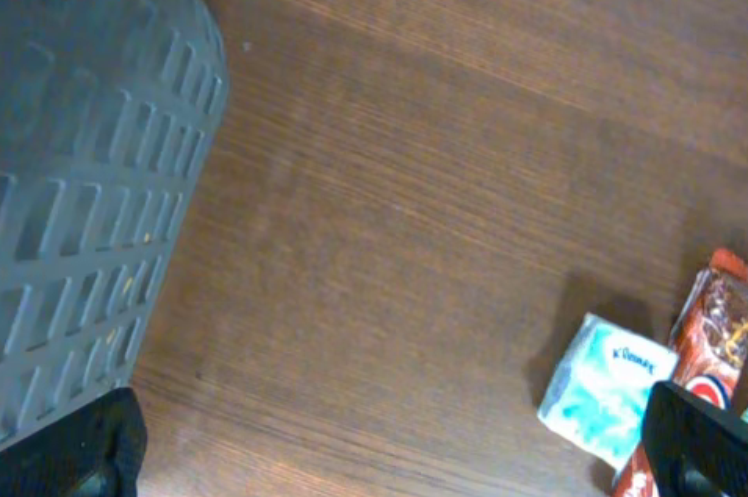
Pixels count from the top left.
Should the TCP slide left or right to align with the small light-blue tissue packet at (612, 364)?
right
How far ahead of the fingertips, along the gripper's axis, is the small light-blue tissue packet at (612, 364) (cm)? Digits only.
16.0
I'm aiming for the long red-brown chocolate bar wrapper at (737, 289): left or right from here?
right
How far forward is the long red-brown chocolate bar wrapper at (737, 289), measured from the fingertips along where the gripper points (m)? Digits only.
0.181
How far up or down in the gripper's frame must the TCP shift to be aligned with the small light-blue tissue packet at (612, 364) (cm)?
down: 12.5
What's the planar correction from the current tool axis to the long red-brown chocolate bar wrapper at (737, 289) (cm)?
right: 20.0 and down: 8.8
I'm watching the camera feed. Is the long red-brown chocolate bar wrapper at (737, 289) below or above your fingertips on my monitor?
above
